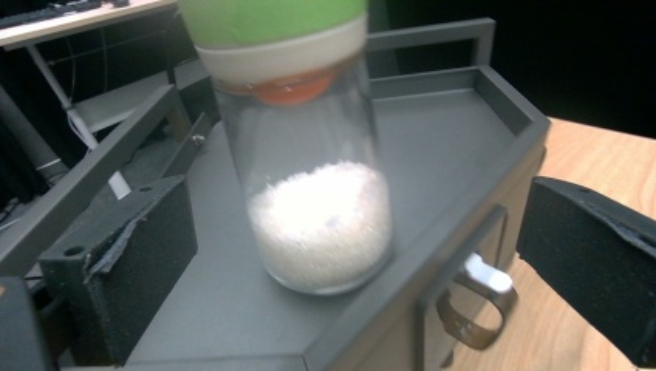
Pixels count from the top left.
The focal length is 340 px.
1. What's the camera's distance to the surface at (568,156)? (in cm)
33.4 centimetres
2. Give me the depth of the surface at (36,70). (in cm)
149.1 centimetres
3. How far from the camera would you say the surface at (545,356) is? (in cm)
21.1 centimetres
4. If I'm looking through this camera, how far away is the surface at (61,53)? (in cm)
150.4 centimetres
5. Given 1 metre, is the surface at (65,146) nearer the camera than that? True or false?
false
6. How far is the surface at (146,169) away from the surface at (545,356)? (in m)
1.879 metres
